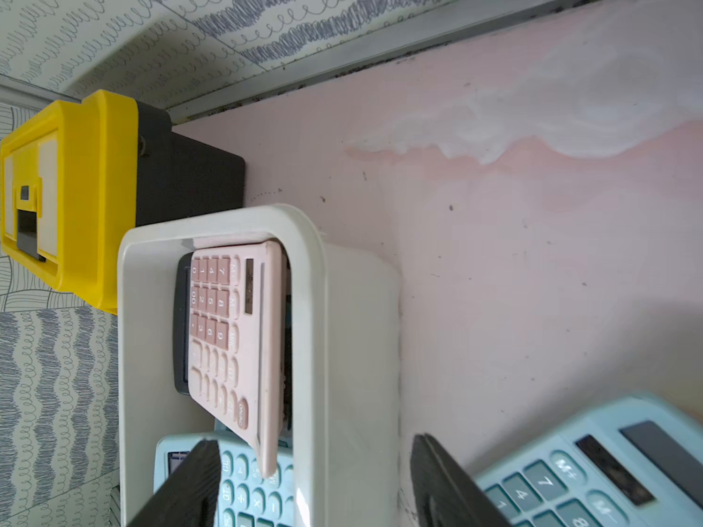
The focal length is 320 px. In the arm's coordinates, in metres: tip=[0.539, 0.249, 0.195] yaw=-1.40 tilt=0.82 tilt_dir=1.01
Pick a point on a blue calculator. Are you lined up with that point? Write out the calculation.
Blue calculator: at (628, 487)
Spot straight below the gripper: (461, 359)
Gap right in the image ≈ 0.082 m
Gap up in the image ≈ -0.044 m
Image right, in the arm's axes = (cos(yaw), sin(yaw)) = (cos(-1.40), sin(-1.40)) = (0.170, -0.985)
Image up, in the arm's axes = (-sin(yaw), cos(yaw)) = (0.985, 0.170)
Move = gap right × image right + gap up × image up = 0.082 × (0.170, -0.985) + (-0.044) × (0.985, 0.170) = (-0.029, -0.088) m
Goal = tip + move = (0.539, 0.249) + (-0.029, -0.088) = (0.510, 0.161) m
Distance to move = √((-0.029)² + (-0.088)²) = 0.093 m
Lined up (within 0.02 m)? 0.093 ≥ 0.02, so no
